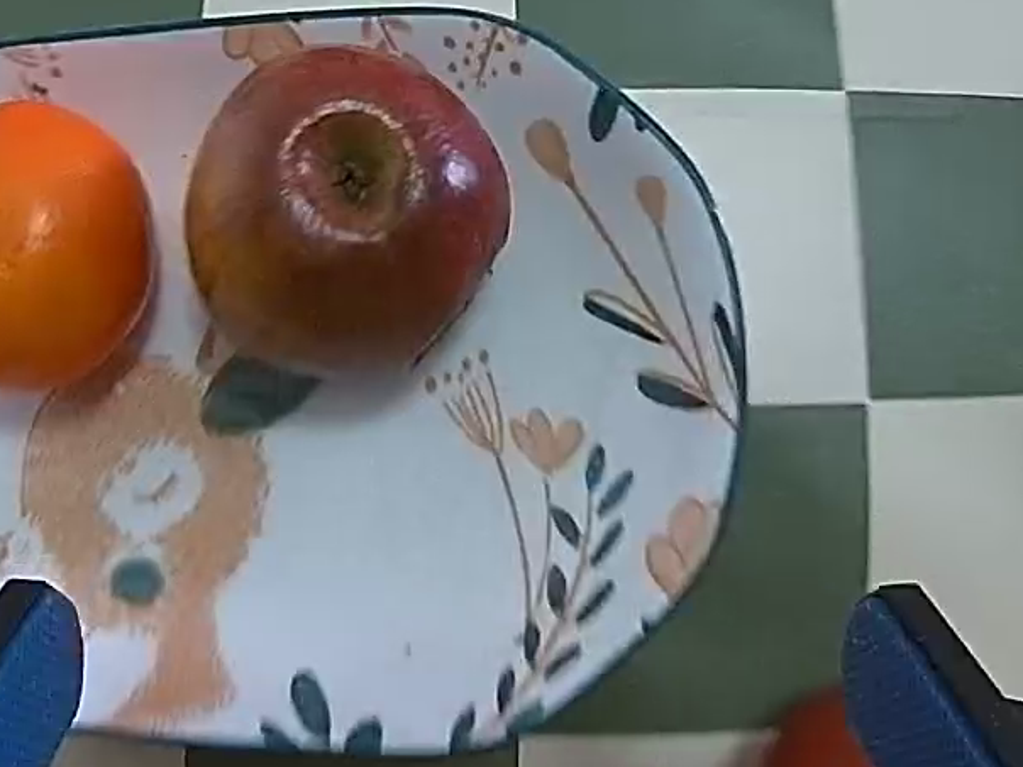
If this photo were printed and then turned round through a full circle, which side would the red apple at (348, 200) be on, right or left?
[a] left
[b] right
[a]
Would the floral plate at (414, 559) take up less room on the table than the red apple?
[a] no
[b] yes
[a]
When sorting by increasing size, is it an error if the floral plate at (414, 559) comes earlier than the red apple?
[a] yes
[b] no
[a]
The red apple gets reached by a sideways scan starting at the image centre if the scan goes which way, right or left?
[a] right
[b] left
[b]
